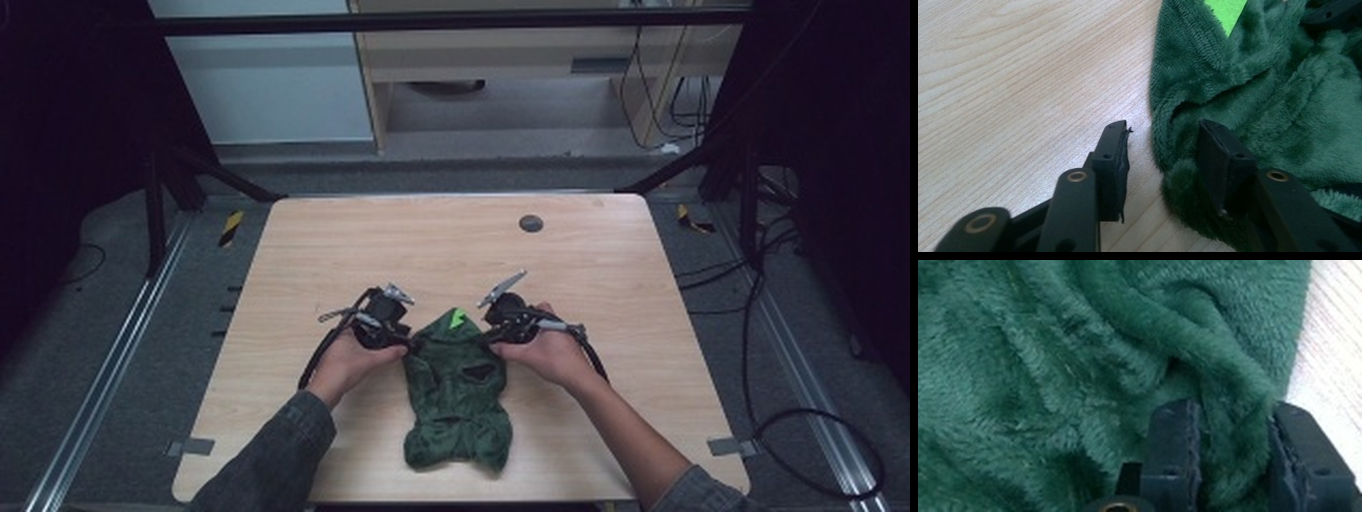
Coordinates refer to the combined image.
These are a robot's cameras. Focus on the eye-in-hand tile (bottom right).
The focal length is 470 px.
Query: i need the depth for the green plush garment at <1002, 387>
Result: about 0.090 m
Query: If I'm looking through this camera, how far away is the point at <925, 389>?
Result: about 0.090 m
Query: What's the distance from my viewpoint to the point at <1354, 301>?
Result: about 0.118 m
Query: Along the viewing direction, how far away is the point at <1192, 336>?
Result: about 0.091 m
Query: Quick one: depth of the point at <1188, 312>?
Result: about 0.098 m
